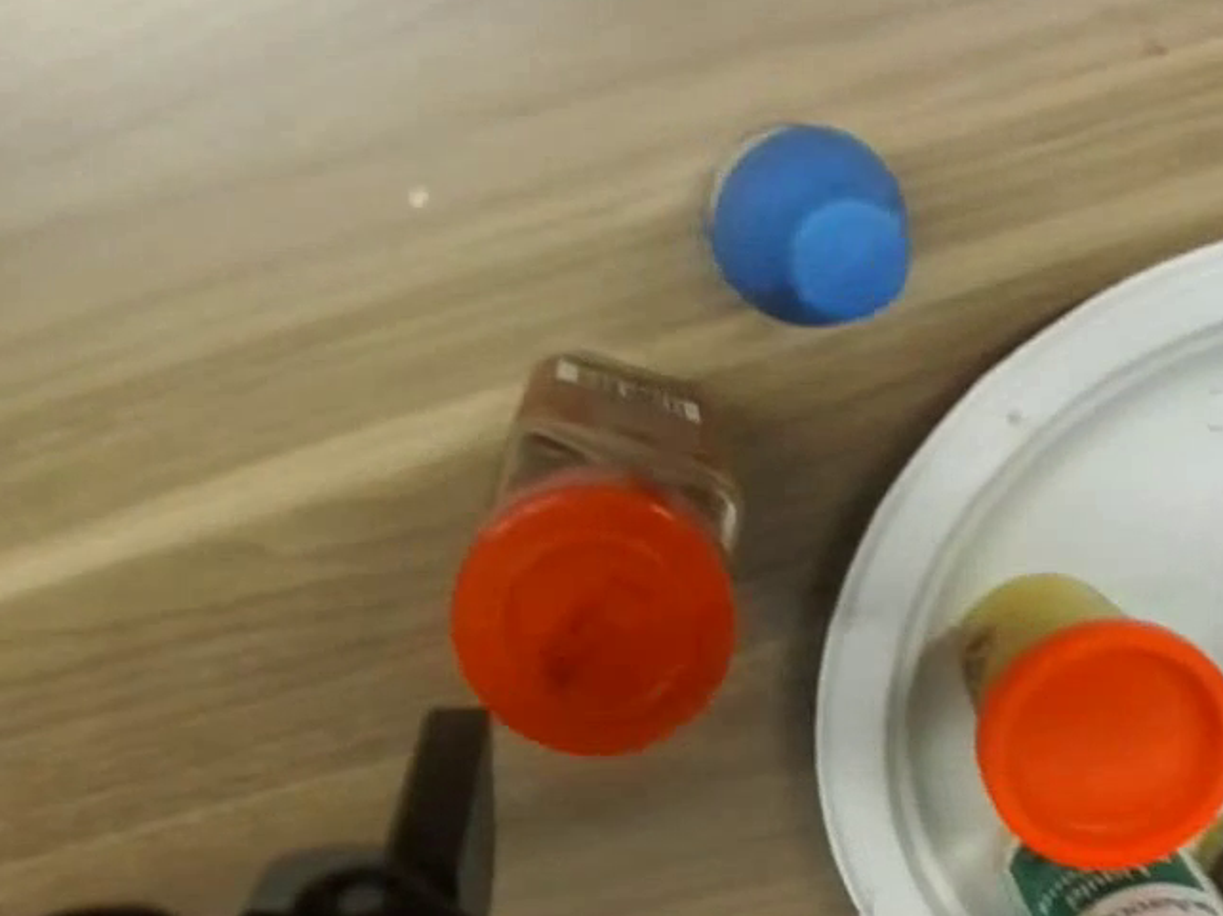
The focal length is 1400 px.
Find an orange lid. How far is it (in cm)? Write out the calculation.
Location: (595, 593)
Opposite edges: (452, 618), (734, 618)
Size in the image = 734 − 452 = 282 px
True size ≈ 4.3 cm
Depth = focal length × true size / size in the image = 1400 × 4.3 / 282 = 21.3 cm
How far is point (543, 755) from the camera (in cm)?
33.8
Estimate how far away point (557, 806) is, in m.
0.342
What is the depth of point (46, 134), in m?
0.295
